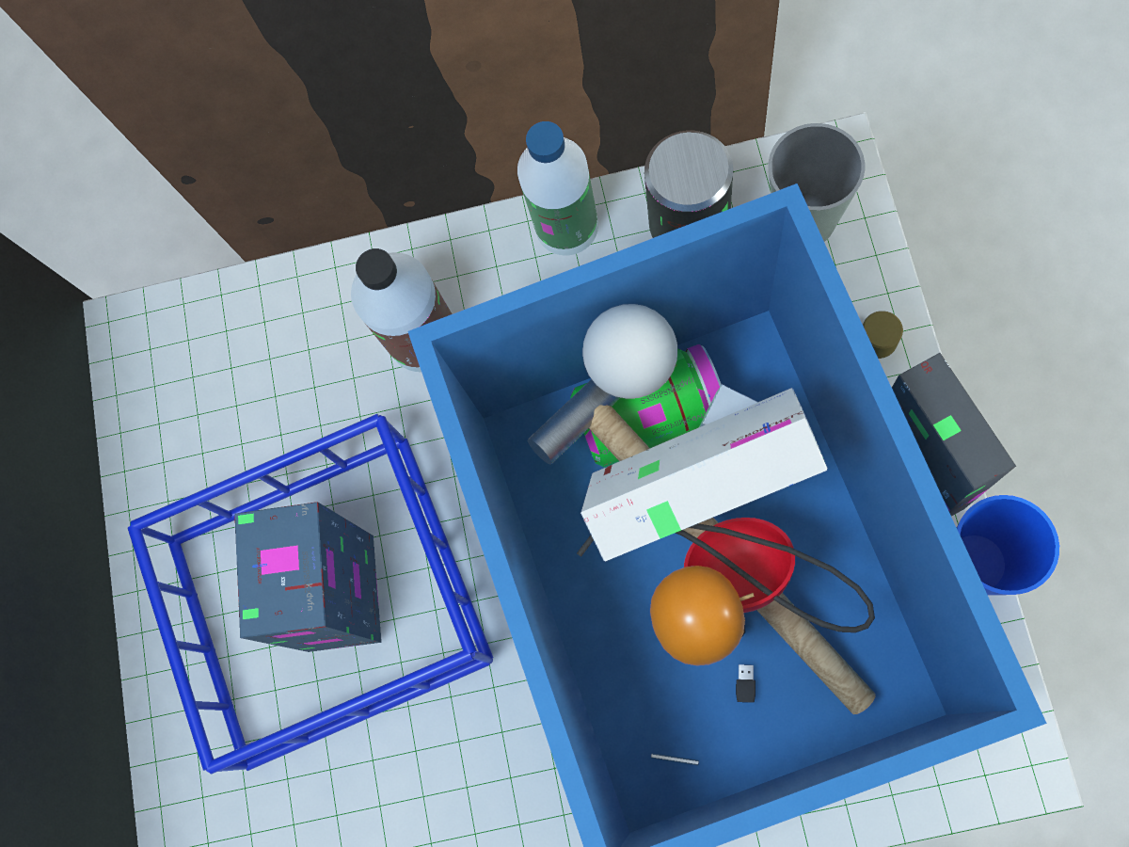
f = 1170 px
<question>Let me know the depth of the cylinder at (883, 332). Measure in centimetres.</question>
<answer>100.5 centimetres</answer>
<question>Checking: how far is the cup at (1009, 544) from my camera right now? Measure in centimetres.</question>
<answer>95.2 centimetres</answer>
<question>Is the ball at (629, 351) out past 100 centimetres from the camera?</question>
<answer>no</answer>
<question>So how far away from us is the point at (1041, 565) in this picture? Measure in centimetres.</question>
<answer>89.1 centimetres</answer>
